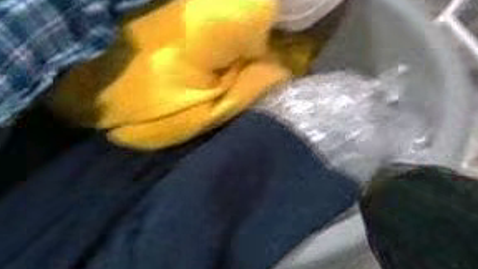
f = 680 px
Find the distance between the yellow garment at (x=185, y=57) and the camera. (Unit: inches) 13.2 inches
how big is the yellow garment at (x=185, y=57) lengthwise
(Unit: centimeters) 11.9 centimeters
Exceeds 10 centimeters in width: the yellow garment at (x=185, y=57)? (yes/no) no
